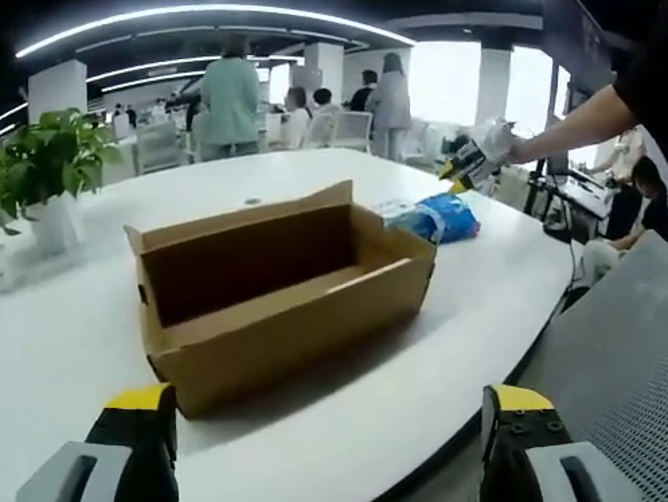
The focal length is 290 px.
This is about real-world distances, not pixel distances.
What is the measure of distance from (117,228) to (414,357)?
25.35 inches

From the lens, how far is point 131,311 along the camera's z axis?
0.298 meters

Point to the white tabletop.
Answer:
(4,373)

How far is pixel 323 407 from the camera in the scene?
223 millimetres

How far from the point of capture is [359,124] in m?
2.889

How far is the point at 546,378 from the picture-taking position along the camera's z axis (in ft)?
0.772

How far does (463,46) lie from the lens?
397.0 cm

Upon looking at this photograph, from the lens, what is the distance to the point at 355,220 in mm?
401

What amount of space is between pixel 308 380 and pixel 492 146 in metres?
0.460

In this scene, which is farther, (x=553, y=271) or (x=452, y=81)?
(x=452, y=81)

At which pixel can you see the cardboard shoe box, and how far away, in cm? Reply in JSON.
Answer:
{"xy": [280, 294], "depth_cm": 35.4}

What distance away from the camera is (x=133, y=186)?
31.14 inches

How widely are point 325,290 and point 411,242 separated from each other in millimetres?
126

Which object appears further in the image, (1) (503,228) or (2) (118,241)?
(1) (503,228)

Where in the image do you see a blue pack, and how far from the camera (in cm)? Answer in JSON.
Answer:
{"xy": [438, 217], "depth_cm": 49.7}

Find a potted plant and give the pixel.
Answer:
[45,171]

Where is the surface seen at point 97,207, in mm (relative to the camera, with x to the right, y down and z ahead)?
(-704, -143, 627)

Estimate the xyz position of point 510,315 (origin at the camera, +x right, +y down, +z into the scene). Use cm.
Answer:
(24.9, 8.7, 33.9)

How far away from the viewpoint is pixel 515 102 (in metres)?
3.701

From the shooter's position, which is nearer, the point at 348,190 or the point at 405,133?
the point at 348,190

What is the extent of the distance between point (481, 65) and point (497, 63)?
331 mm
